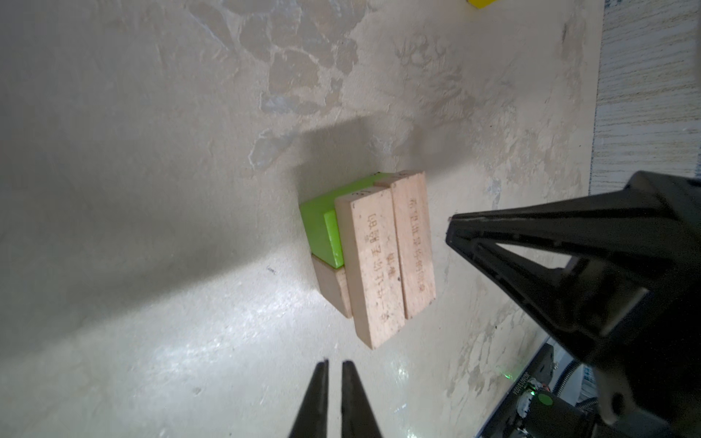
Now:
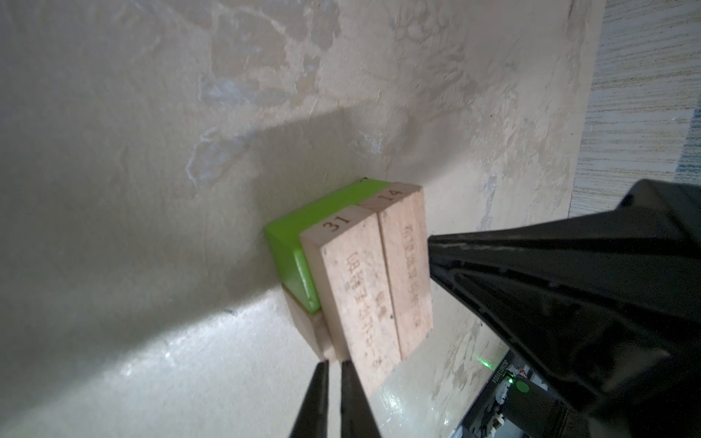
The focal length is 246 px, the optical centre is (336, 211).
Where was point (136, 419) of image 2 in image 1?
[203, 346]
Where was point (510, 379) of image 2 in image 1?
[532, 392]
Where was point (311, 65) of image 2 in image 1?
[336, 85]
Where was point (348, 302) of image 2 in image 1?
[366, 252]
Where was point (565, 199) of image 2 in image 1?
hidden
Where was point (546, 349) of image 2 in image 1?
moved
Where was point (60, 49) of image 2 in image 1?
[182, 76]
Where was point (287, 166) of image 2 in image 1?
[317, 159]
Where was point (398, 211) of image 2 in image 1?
[405, 185]
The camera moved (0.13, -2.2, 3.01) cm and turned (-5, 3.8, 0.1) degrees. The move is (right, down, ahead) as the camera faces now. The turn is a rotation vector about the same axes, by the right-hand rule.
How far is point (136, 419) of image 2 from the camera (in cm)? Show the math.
Same point in image 1: (203, 346)
Lens distortion: small, but non-square pixels can throw off triangulation
Estimated depth ≈ 9.5 cm
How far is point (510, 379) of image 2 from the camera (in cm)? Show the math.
Same point in image 1: (532, 392)
Lens distortion: small, but non-square pixels can throw off triangulation
Estimated depth ≈ 35.9 cm
